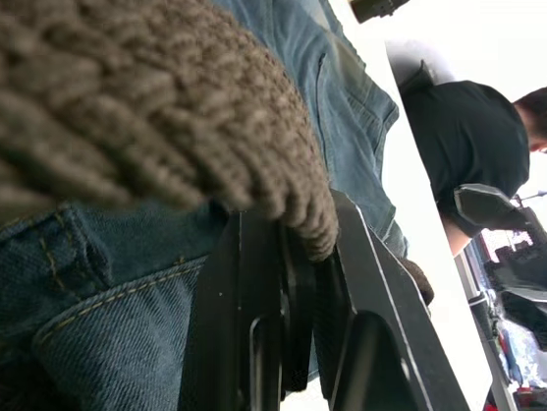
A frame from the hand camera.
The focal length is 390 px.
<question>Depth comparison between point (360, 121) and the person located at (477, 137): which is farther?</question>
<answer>The person located at (477, 137)</answer>
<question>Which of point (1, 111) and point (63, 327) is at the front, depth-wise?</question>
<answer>Point (1, 111)</answer>
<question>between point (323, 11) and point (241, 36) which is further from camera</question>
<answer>Point (323, 11)</answer>
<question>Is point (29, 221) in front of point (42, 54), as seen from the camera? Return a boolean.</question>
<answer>False</answer>
